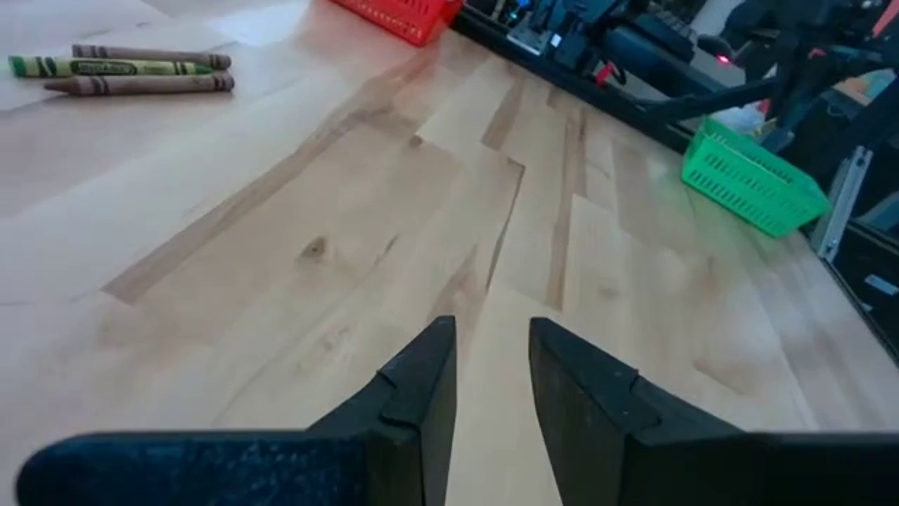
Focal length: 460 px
Operator: How much do the fingers need to go left or right to get in line with the green-tipped yellow-green crayon near x=30, y=65?
Robot: 0.210 metres left
Operator: Along the approach axis, how far is the green-tipped yellow-green crayon near x=30, y=65 ahead of the jaws?
Robot: Approximately 0.134 metres
